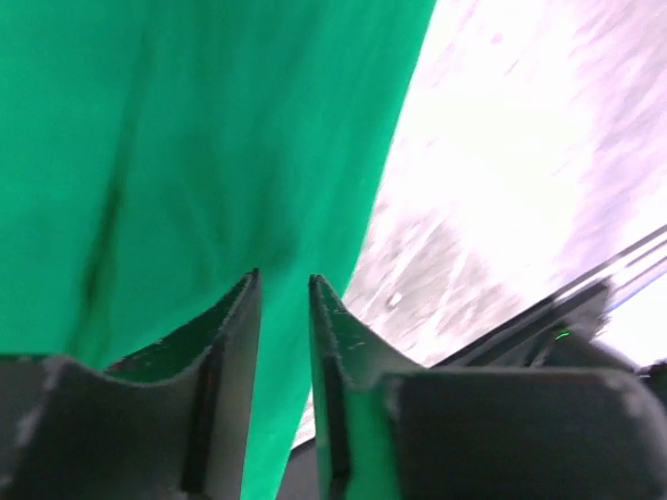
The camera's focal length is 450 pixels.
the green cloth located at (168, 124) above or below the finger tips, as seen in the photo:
above
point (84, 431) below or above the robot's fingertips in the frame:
below
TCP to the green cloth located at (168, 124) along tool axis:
2.7 cm
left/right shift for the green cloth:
3.4 cm to the left
